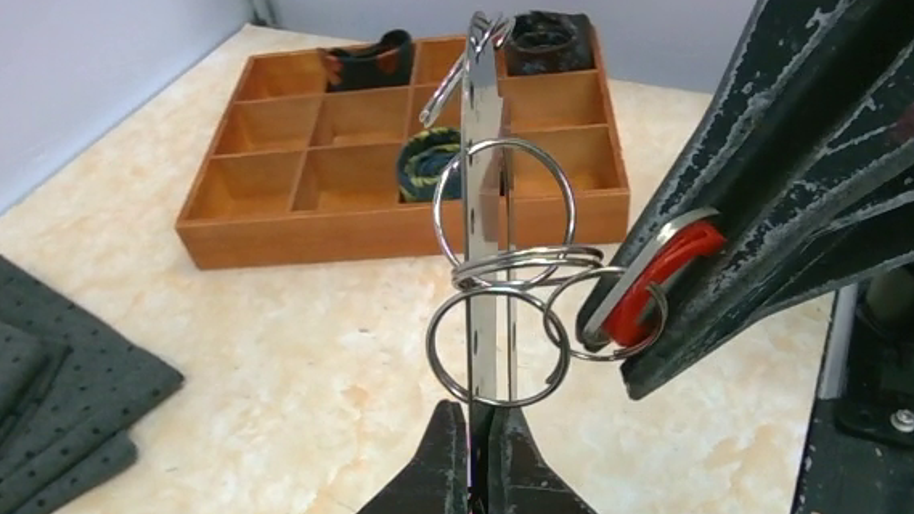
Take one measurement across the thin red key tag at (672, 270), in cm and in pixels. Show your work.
Physical span ≈ 2.2 cm
Edges: (614, 341), (711, 223)
Span in pixels = √((711 − 614)² + (341 − 223)²) = 153 px
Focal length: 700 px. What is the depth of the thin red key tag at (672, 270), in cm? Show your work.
Depth = focal length × physical span / span in pixels = 700 × 2.2 / 153 = 10.1 cm
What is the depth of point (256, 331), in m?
0.516
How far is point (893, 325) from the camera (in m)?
0.428
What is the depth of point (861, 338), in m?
0.445
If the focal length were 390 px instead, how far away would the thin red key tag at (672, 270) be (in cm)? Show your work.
Depth = focal length × physical span / span in pixels = 390 × 2.2 / 153 = 5.6 cm
